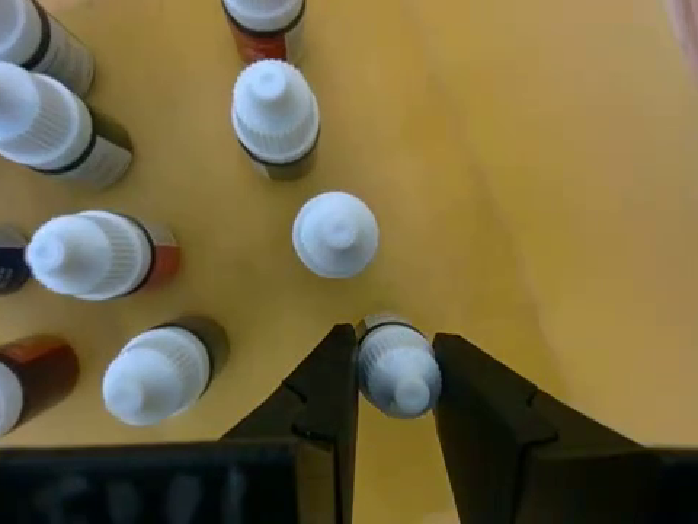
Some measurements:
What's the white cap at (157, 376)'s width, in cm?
Around 2.2 cm

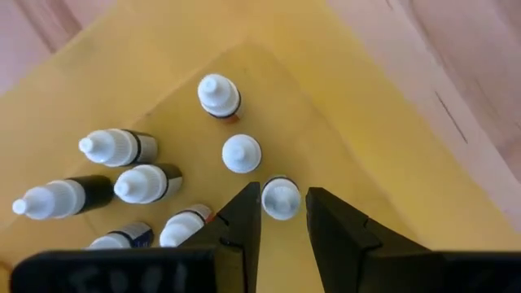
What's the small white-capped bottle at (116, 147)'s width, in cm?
Around 1.7 cm

